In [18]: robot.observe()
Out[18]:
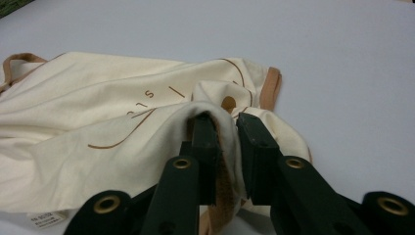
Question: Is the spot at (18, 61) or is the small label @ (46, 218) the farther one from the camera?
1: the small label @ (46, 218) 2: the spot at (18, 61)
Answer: 2

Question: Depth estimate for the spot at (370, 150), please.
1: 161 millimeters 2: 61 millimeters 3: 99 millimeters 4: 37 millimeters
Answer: 1

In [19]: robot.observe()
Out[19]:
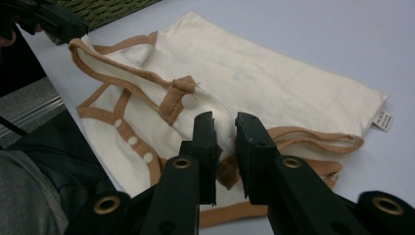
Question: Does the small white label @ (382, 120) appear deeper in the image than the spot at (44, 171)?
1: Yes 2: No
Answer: 2

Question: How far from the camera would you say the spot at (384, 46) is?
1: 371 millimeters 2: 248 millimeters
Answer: 2

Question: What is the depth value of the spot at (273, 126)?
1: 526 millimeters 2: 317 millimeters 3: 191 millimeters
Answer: 3

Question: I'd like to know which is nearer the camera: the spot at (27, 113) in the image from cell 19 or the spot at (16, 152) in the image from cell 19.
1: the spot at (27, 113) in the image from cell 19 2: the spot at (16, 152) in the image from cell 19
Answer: 2

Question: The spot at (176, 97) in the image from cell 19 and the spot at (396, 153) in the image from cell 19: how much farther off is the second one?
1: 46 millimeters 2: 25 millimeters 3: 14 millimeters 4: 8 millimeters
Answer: 1

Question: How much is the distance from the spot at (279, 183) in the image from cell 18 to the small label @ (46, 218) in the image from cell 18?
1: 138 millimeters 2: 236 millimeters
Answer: 1

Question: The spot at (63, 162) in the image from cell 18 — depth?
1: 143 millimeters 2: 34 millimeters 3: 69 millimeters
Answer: 1

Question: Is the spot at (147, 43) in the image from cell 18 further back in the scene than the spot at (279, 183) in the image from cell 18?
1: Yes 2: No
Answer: 1

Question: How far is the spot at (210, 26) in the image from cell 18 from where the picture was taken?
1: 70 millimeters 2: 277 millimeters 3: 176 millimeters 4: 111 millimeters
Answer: 2

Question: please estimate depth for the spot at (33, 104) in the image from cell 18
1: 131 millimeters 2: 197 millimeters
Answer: 2

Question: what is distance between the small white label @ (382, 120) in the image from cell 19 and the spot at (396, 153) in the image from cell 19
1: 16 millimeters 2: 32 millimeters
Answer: 2

